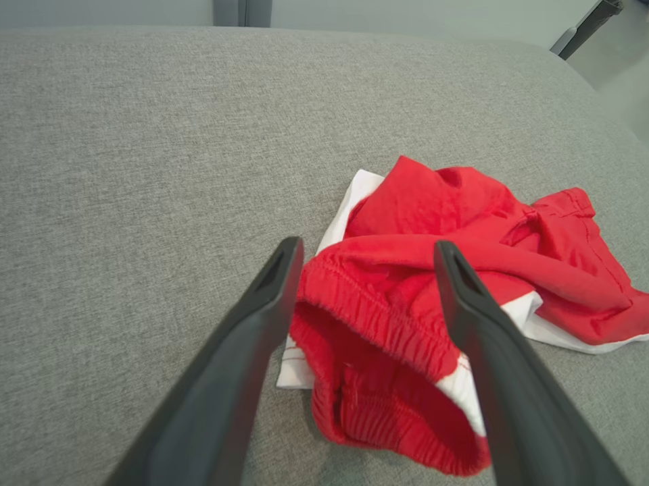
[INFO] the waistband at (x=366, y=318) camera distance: 11 centimeters
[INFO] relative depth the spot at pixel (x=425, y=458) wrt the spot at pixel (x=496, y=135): -17 centimeters
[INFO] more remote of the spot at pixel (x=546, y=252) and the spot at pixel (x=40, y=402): the spot at pixel (x=546, y=252)
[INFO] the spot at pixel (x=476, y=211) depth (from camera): 17 centimeters
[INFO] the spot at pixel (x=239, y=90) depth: 23 centimeters
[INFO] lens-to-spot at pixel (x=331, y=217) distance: 20 centimeters
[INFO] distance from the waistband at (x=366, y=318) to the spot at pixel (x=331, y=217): 10 centimeters
